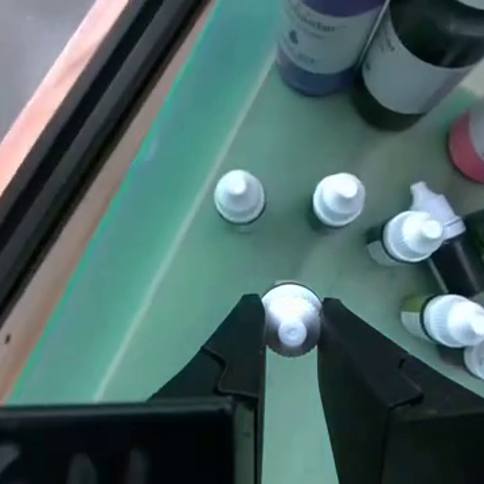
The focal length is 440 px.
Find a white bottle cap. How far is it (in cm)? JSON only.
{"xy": [239, 194], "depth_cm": 14.3}
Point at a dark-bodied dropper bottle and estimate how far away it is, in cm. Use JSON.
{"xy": [437, 34], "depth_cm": 12.4}
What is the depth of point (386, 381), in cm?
6.6
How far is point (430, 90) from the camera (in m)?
0.153
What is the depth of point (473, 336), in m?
0.140
